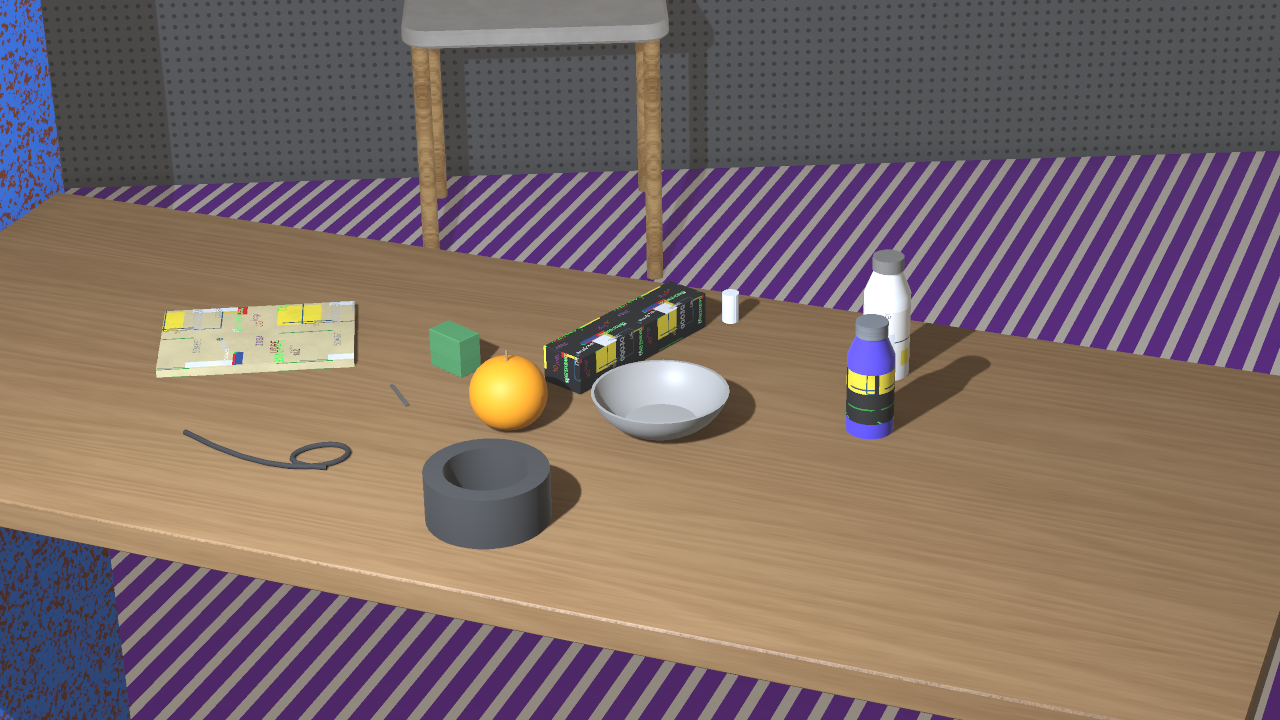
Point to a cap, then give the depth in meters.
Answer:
[730, 306], 2.635 meters

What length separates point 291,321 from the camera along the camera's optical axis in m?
2.65

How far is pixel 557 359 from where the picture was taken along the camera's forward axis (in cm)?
251.5

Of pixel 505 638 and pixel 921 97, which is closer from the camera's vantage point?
pixel 505 638

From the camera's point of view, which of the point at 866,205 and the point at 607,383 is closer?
the point at 607,383

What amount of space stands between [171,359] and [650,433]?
0.51 meters

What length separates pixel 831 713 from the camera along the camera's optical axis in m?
3.34

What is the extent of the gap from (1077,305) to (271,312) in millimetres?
2044

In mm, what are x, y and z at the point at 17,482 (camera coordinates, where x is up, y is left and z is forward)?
(-111, 563, 2379)

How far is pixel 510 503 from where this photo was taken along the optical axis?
224.5cm

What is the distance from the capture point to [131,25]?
187.73 inches

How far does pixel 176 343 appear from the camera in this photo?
102.58 inches

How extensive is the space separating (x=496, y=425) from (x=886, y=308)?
38.7 cm

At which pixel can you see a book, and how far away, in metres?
[257,339], 2.610 metres

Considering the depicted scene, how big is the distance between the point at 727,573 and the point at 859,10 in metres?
2.74

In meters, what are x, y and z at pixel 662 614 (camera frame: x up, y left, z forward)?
(-0.209, -0.019, 2.162)

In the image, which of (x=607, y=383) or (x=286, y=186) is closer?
(x=607, y=383)

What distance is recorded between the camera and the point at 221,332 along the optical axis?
8.615ft

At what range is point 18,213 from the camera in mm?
2908
